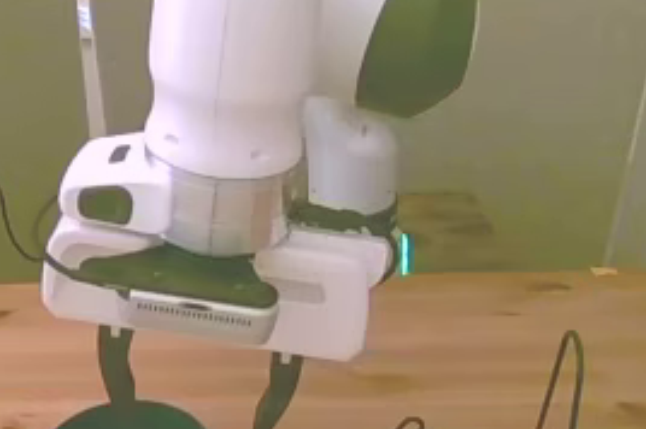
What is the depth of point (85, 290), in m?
0.57
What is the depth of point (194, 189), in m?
0.49
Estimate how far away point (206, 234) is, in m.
0.51
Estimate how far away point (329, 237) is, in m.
0.54
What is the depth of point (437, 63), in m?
0.52
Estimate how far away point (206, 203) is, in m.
0.50
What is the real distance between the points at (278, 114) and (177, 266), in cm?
11.7
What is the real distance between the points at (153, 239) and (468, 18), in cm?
21.0
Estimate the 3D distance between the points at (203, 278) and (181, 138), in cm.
9.9
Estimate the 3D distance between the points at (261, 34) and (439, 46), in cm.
12.0
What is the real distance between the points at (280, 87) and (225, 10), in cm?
4.8
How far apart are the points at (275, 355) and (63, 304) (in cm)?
13.4
